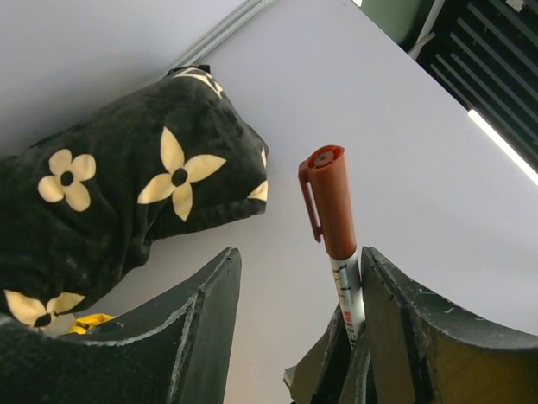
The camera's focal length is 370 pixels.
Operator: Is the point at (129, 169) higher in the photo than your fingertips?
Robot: Yes.
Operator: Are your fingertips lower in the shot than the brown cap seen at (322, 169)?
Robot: Yes.
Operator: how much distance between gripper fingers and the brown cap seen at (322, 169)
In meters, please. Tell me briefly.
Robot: Straight-line range from the fingertips to the brown cap seen at (322, 169): 0.051m.
